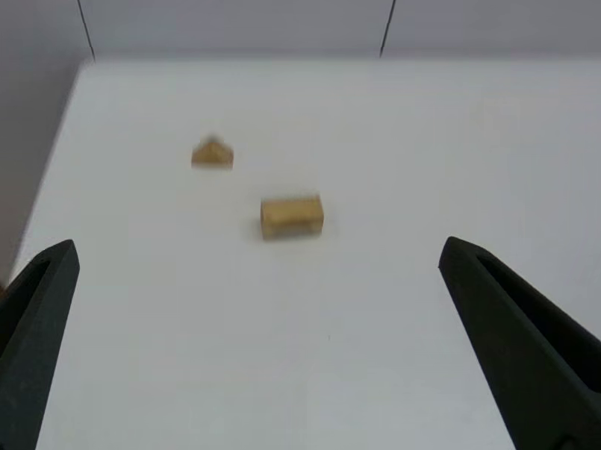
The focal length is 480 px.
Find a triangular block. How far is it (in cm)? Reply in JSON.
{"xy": [213, 153], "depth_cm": 54.5}
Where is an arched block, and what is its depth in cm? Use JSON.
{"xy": [291, 216], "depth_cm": 47.4}
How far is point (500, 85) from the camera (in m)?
0.618
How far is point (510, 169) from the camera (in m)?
0.541
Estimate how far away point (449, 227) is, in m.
0.500
